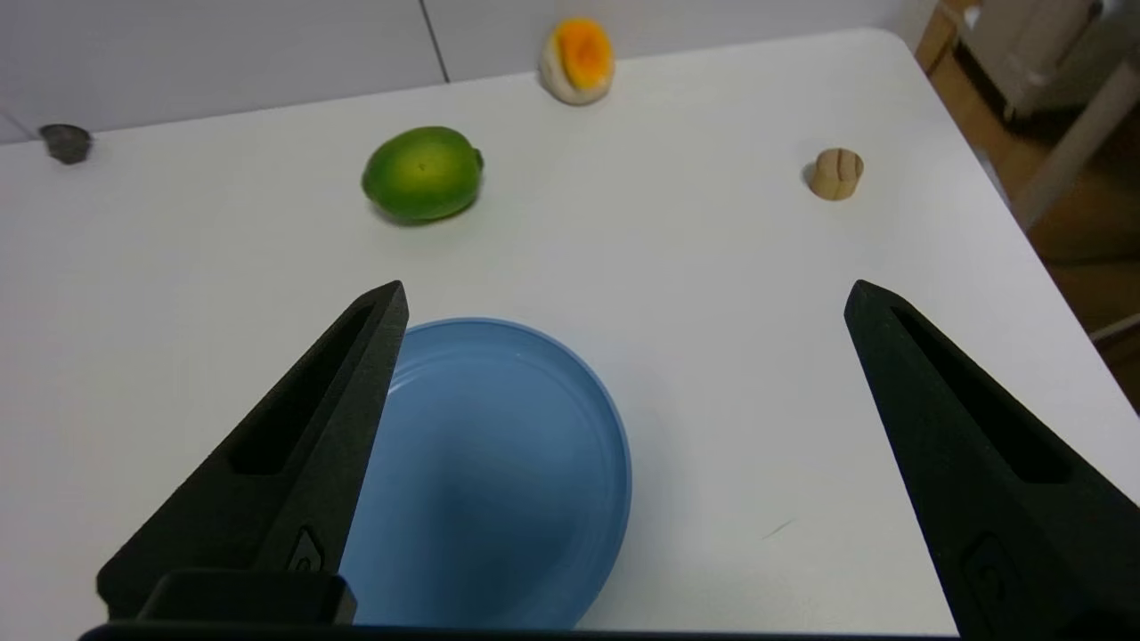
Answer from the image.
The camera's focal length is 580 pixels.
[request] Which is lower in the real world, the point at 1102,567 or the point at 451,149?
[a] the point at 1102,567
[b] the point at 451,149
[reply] b
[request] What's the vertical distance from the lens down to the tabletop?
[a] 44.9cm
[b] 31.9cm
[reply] b
